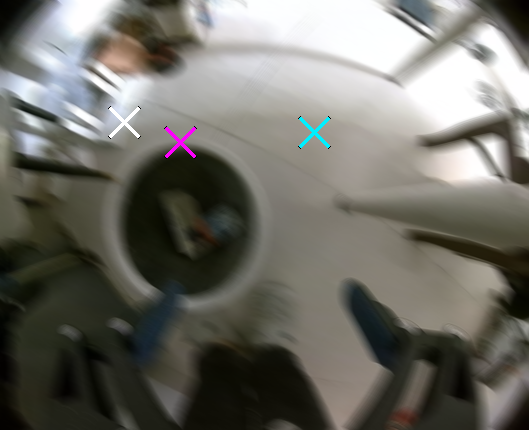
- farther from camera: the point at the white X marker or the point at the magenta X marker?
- The point at the white X marker
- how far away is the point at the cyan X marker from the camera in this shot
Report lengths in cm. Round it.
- 44 cm
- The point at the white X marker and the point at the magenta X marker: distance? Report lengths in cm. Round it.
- 34 cm
